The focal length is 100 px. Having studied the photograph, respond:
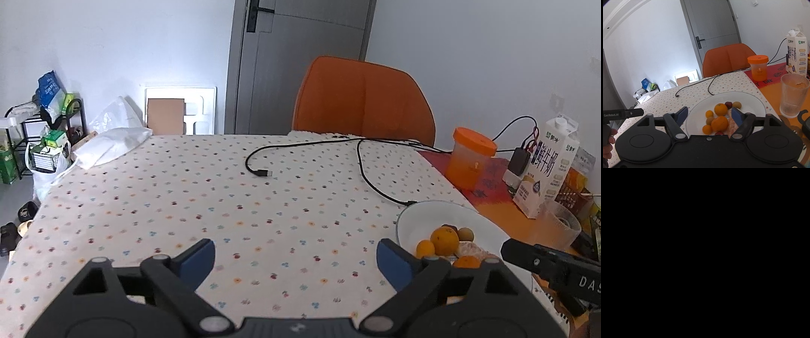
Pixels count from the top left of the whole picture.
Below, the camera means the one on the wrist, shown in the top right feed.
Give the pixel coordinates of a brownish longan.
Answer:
(736, 105)

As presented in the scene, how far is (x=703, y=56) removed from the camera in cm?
173.0

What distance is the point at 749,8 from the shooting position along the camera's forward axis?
0.865m

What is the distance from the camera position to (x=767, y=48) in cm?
90.8

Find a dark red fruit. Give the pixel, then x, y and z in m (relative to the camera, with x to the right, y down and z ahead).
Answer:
[728,104], at (0.057, 0.056, 0.281)

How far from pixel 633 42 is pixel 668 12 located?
1027 millimetres

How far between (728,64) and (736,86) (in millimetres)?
424

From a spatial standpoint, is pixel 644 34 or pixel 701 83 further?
pixel 644 34

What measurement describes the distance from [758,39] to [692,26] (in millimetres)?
1138

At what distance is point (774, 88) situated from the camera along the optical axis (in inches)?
12.88

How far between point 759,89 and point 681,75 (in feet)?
5.570

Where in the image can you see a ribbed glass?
(794,95)

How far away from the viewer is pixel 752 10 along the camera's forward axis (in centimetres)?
81.5

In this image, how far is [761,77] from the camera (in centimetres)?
39.8

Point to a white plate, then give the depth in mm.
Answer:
(752, 101), 260 mm

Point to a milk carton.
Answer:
[797,55]

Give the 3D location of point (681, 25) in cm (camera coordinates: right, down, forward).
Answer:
(-51.2, -110.9, 148.6)

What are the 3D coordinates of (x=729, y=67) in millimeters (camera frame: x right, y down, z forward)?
(171, -156, 800)

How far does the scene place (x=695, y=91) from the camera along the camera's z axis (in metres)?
0.487

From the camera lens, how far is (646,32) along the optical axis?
1.466m

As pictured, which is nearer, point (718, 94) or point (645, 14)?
point (718, 94)

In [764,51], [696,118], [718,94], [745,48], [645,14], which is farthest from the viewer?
[645,14]

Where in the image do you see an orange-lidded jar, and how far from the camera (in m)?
(759,68), 0.383 m
